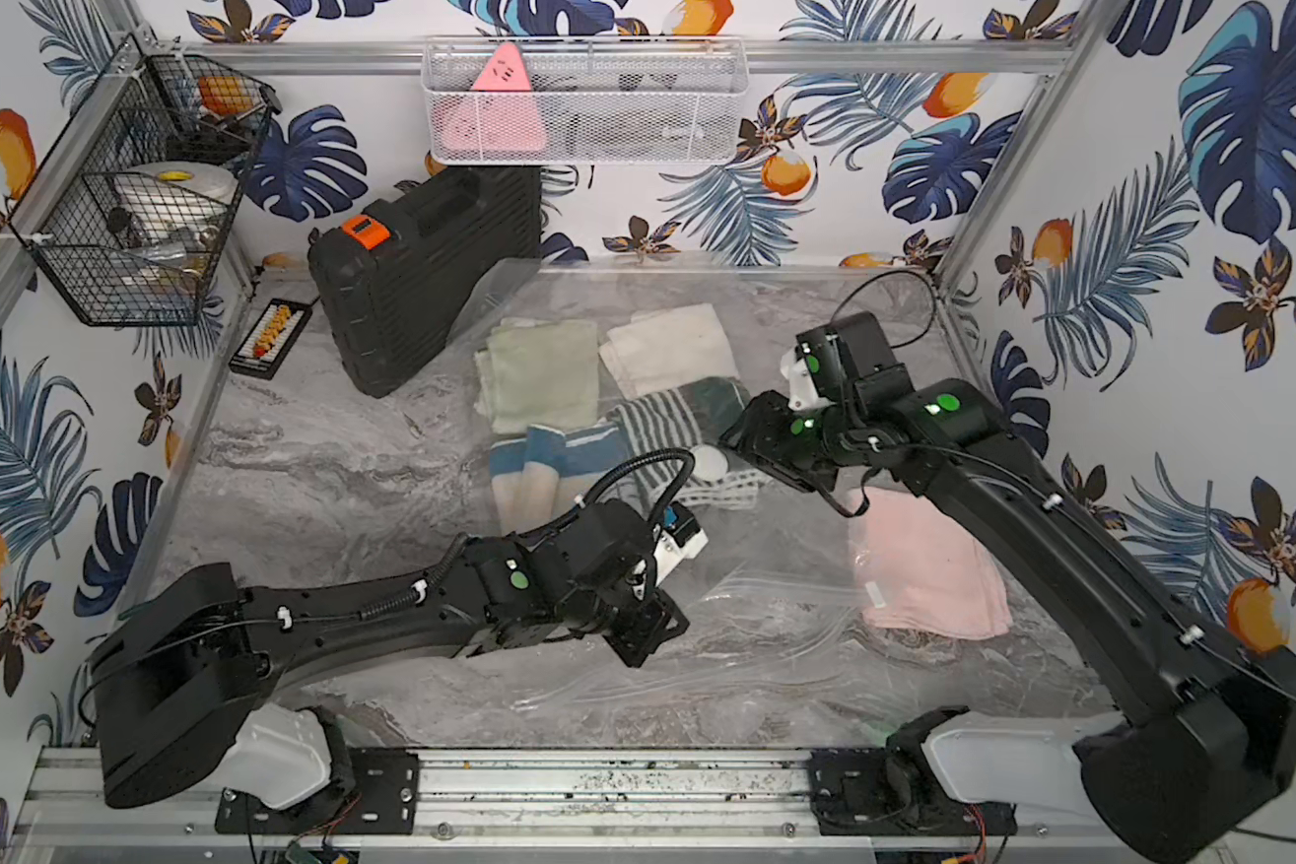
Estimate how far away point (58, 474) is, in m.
0.82
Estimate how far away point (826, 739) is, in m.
0.80
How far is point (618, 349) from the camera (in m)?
1.11
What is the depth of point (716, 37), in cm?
94.2
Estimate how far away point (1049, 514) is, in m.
0.48
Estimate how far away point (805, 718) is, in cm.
81.2
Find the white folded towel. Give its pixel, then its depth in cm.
(660, 349), 111.8 cm
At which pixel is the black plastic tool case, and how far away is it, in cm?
(398, 278), 93.1 cm
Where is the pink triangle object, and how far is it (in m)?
(501, 112), 0.906 m
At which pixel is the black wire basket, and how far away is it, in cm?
(128, 220), 85.7 cm
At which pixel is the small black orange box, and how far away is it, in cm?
(263, 350), 111.1 cm
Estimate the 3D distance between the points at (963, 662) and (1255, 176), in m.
0.58
